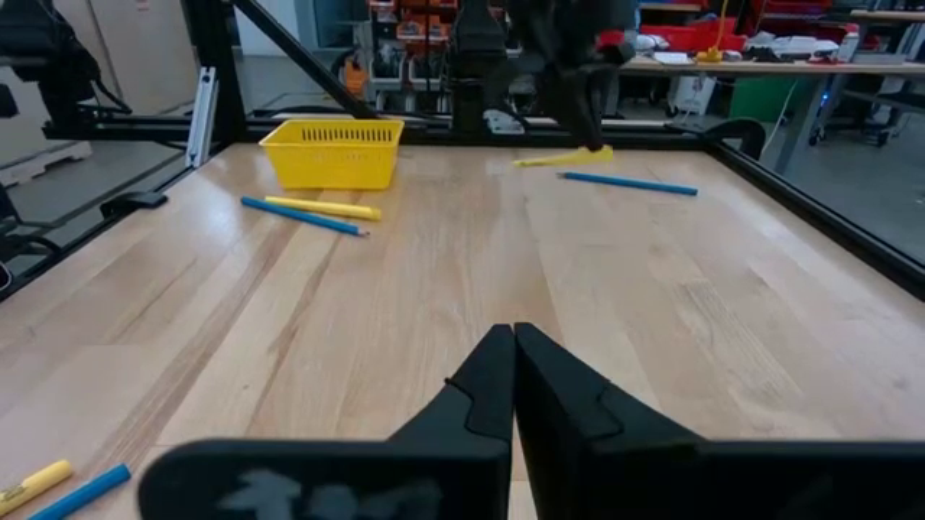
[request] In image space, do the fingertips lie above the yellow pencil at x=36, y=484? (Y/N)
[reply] Y.
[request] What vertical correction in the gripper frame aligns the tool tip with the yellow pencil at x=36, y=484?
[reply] You'd move 120 mm down.
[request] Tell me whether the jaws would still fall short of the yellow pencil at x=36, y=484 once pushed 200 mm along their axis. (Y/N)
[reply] N
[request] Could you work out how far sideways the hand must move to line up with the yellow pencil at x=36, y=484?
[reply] Maybe 213 mm to the left.
